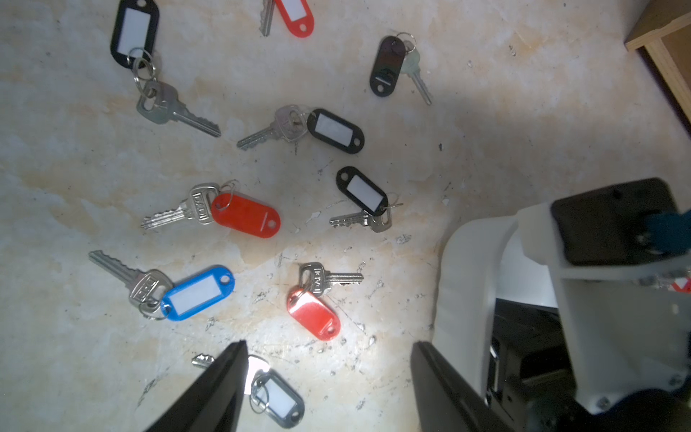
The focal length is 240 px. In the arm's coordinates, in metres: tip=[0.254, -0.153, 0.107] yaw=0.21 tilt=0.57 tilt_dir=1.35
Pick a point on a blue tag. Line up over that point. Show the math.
Blue tag: pixel (198, 293)
Spot straight below the gripper: (306, 292)
Offset right in the picture ≈ -0.075 m
Offset up in the picture ≈ 0.005 m
Picture right, in the arm's axes = (cos(yaw), sin(yaw)) = (cos(0.21), sin(0.21)) = (0.978, 0.208)
Picture up, in the arm's axes = (-sin(yaw), cos(yaw)) = (-0.208, 0.978)
Move = offset right × picture right + offset up × picture up = -0.075 × (0.978, 0.208) + 0.005 × (-0.208, 0.978) = (-0.074, -0.011) m
Target = tip + move = (0.254, -0.153) + (-0.074, -0.011) = (0.180, -0.164) m
Length of the move = √((-0.074)² + (-0.011)²) = 0.075 m
Already lined up (within 0.02 m)? 0.075 ≥ 0.02, so no
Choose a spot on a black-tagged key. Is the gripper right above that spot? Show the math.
Black-tagged key: pixel (332, 129)
Spot straight below the gripper: (306, 292)
Offset right in the picture ≈ 0.019 m
Offset up in the picture ≈ 0.119 m
Picture right, in the arm's axes = (cos(yaw), sin(yaw)) = (cos(0.21), sin(0.21)) = (0.978, 0.208)
Picture up, in the arm's axes = (-sin(yaw), cos(yaw)) = (-0.208, 0.978)
Move = offset right × picture right + offset up × picture up = 0.019 × (0.978, 0.208) + 0.119 × (-0.208, 0.978) = (-0.006, 0.120) m
Target = tip + move = (0.254, -0.153) + (-0.006, 0.120) = (0.248, -0.033) m
Length of the move = √((-0.006)² + 0.120²) = 0.120 m
Lined up (within 0.02 m)? 0.120 ≥ 0.02, so no
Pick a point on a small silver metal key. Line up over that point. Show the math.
Small silver metal key: pixel (169, 110)
Spot straight below the gripper: (306, 292)
Offset right in the picture ≈ -0.094 m
Offset up in the picture ≈ 0.122 m
Picture right, in the arm's axes = (cos(yaw), sin(yaw)) = (cos(0.21), sin(0.21)) = (0.978, 0.208)
Picture up, in the arm's axes = (-sin(yaw), cos(yaw)) = (-0.208, 0.978)
Move = offset right × picture right + offset up × picture up = -0.094 × (0.978, 0.208) + 0.122 × (-0.208, 0.978) = (-0.117, 0.100) m
Target = tip + move = (0.254, -0.153) + (-0.117, 0.100) = (0.137, -0.053) m
Length of the move = √((-0.117)² + 0.100²) = 0.154 m
Already lined up (within 0.02 m)? 0.154 ≥ 0.02, so no
